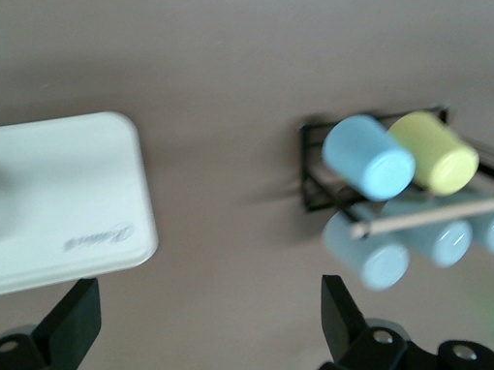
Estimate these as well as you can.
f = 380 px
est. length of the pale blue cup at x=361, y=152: 105 mm
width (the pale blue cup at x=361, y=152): 66 mm
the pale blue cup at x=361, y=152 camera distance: 399 mm
